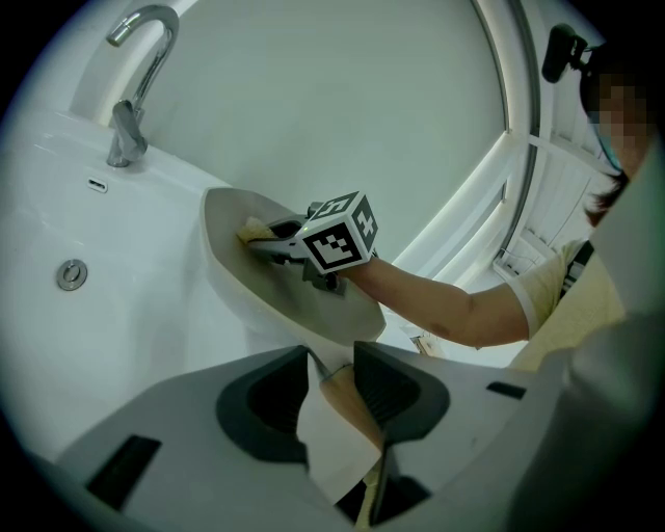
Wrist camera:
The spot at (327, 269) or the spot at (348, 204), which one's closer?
Of the spot at (327, 269) and the spot at (348, 204), the one nearer the lens is the spot at (348, 204).
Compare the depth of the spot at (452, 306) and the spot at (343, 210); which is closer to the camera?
Between the spot at (452, 306) and the spot at (343, 210), the one more in the foreground is the spot at (343, 210).
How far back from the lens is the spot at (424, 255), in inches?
The estimated depth of the spot at (424, 255) from the camera is 39.8 inches.
